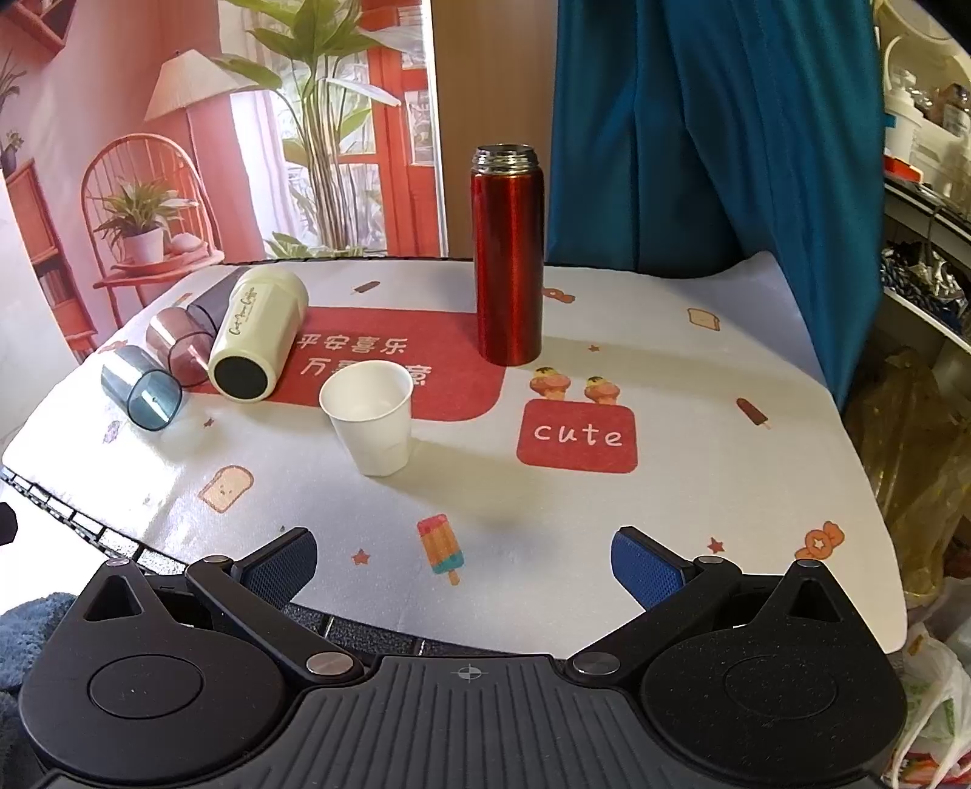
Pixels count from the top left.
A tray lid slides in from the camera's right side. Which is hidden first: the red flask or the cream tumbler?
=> The red flask
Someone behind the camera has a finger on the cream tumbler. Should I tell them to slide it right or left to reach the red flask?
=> Right
